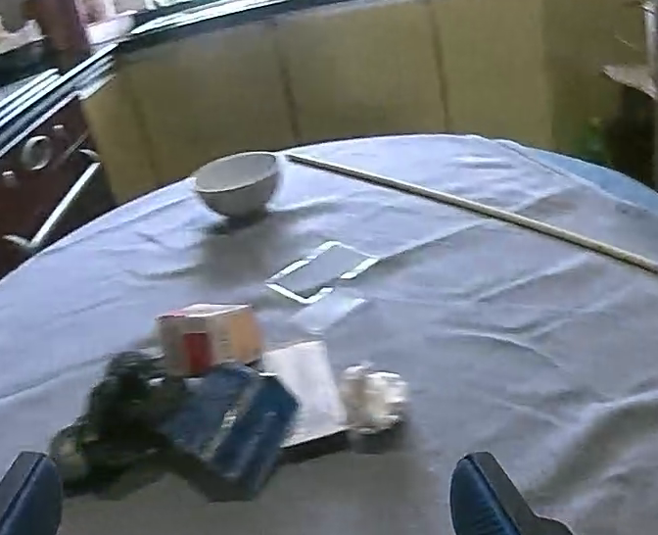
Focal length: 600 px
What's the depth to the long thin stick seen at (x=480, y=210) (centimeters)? around 64.5 centimeters
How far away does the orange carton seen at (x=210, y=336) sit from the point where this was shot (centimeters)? around 41.7 centimeters
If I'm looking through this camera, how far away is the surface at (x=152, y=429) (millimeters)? around 395 millimeters
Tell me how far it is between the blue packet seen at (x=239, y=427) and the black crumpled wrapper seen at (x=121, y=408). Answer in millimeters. around 90 millimeters
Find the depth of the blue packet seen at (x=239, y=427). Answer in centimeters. around 36.9 centimeters
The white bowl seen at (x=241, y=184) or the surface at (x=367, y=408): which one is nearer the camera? the surface at (x=367, y=408)
